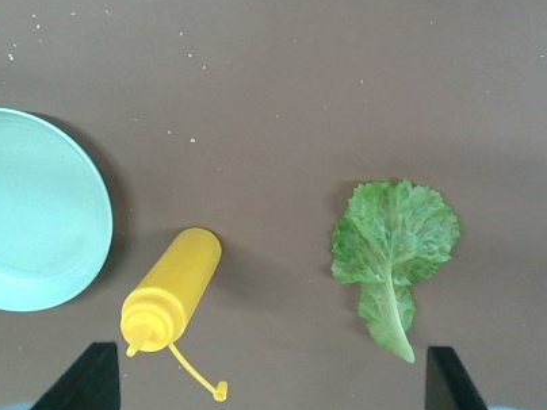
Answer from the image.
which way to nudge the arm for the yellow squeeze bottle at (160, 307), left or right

left

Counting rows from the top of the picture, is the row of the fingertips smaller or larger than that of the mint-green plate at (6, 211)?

larger

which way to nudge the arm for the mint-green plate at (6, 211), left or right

left

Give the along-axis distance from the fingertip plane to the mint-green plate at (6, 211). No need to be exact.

339 millimeters

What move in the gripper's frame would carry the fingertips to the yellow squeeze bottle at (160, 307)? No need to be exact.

left 90 millimeters, then down 56 millimeters, then forward 184 millimeters

